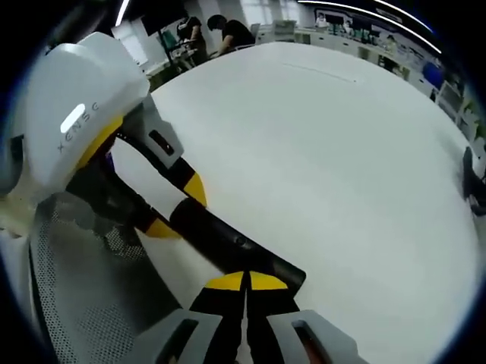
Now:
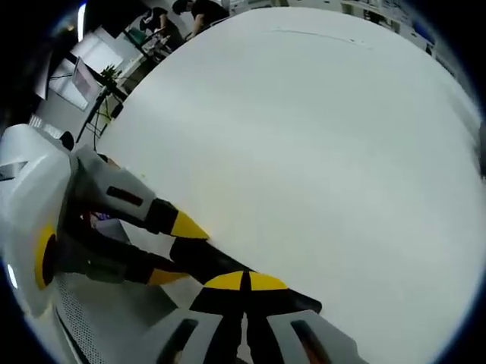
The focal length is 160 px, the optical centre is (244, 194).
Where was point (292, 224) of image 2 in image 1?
[281, 205]
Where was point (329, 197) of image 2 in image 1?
[313, 189]
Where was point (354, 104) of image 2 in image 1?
[342, 129]
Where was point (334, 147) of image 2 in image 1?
[321, 156]
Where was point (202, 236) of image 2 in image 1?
[203, 203]
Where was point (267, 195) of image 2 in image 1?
[263, 181]
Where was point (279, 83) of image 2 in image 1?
[286, 108]
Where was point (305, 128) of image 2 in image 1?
[300, 141]
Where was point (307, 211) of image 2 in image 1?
[294, 197]
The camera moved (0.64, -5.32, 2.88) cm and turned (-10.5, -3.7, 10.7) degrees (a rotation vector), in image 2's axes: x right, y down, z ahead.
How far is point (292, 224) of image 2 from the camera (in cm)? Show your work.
In image 1: (281, 205)
Lens distortion: small
Without the rotation = (281, 205) rotated by (10.5, 3.7, -10.7) degrees = (291, 167)
Parallax in y = 167 - 224 = -57 px
Pixels from centre = 167 - 194 = -27 px
Depth = (focal length × move down - pixels from centre × move ahead) / parallax = (160 × (-5.32) - (-27) × 2.88) / (-57) = (-851.2 - (-77.76)) / (-57) = -773.44 / (-57) = 13.6 cm
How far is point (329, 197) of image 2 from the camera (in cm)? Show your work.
In image 1: (313, 189)
Lens distortion: too large to triangulate
Depth ≈ 12.8 cm
